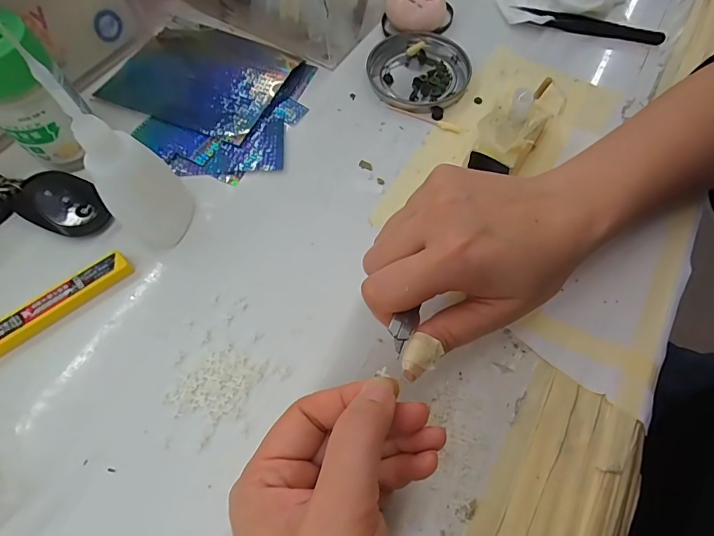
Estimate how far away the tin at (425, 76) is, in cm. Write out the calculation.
Endpoints: (367, 75), (471, 75)
True size ≈ 8.2 cm
Apparent size = 471 − 367 = 104 px
Focal length ≈ 420 px
Distance = focal length × true size ÷ apparent size = 420 × 8.2 ÷ 104 = 33.1 cm
